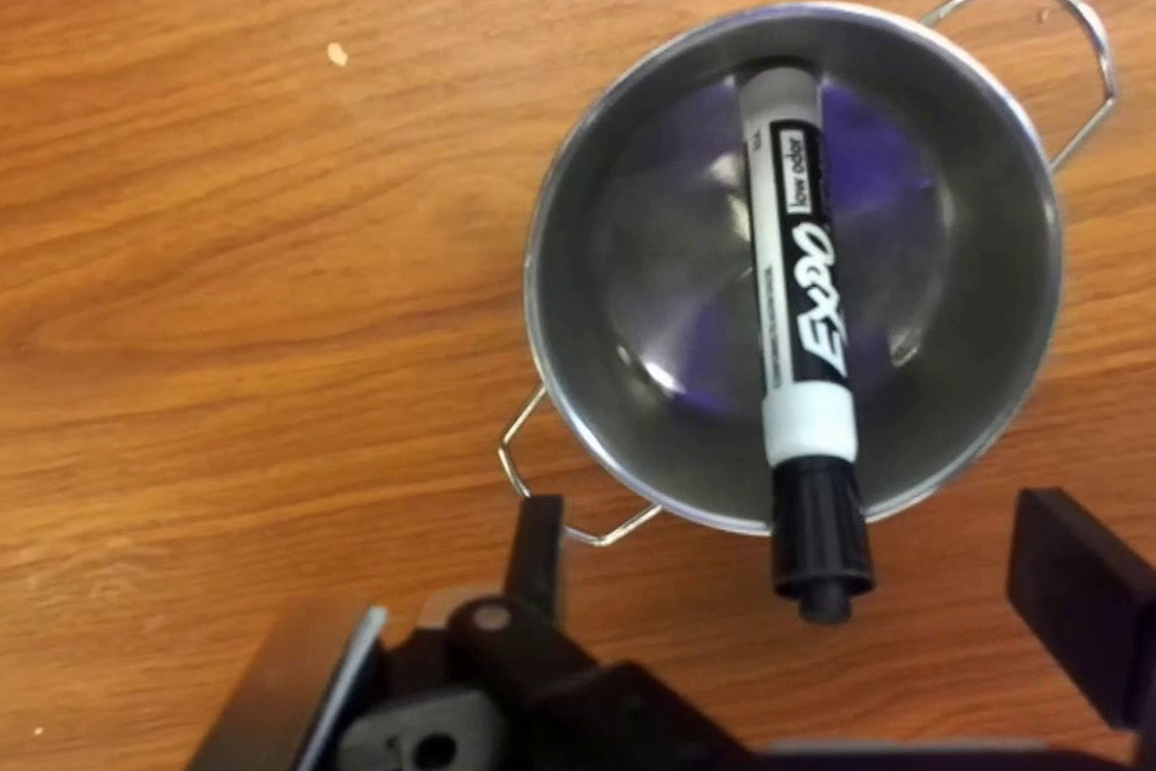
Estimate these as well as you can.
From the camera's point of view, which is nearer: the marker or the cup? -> The marker sits closer.
